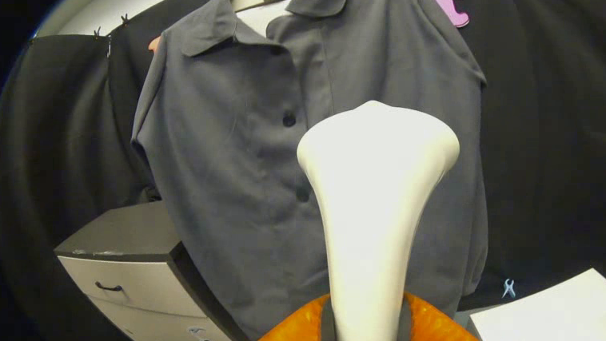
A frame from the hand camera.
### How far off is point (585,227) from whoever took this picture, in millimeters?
584

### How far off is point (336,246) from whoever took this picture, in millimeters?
121

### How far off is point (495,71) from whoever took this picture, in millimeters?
770

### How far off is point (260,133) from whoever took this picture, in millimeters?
297

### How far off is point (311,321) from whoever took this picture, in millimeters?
100

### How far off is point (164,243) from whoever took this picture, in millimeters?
370

